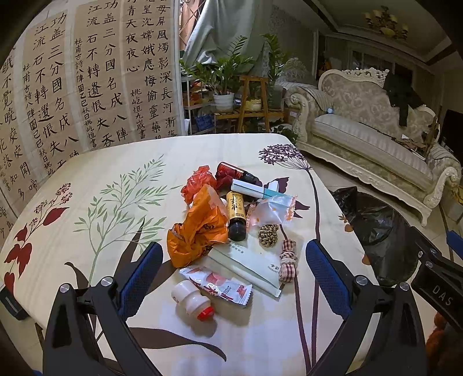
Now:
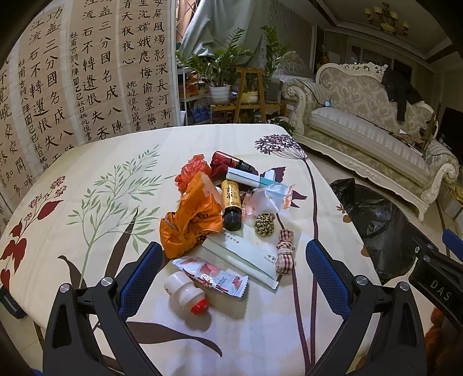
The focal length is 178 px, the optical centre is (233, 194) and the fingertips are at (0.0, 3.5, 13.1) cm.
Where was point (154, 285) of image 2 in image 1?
[160, 293]
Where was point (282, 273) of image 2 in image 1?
[285, 282]
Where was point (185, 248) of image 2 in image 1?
[192, 258]
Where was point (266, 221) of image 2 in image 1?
[270, 232]
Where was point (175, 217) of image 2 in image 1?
[182, 228]
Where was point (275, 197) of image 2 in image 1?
[279, 208]
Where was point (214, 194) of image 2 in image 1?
[220, 206]
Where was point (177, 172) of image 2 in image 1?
[183, 182]
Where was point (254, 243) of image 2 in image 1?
[258, 253]
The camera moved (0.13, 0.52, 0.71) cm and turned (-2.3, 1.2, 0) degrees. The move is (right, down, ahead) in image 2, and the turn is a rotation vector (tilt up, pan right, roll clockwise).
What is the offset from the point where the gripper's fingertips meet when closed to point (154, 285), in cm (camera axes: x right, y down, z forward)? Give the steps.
Match in image 1: (160, 293)
Lens distortion: too large to triangulate
Depth by eye ≈ 14.9 cm
Right of the camera ≈ -8.0 cm
Down from the camera ≈ 9.2 cm
Offset = (right, down, depth) − fingertips = (-8.0, 9.2, 14.9) − (0.0, 3.5, 13.1) = (-8.0, 5.7, 1.8) cm
Is that point where the fingertips would close? no
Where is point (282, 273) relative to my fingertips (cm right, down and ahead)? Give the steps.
Match in image 1: (285, 282)
Lens distortion: too large to triangulate
Depth by eye ≈ 15.6 cm
Right of the camera ≈ 4.8 cm
Down from the camera ≈ 7.7 cm
Offset = (right, down, depth) − fingertips = (4.8, 7.7, 15.6) − (0.0, 3.5, 13.1) = (4.8, 4.2, 2.5) cm
Is that point where the fingertips would close? no
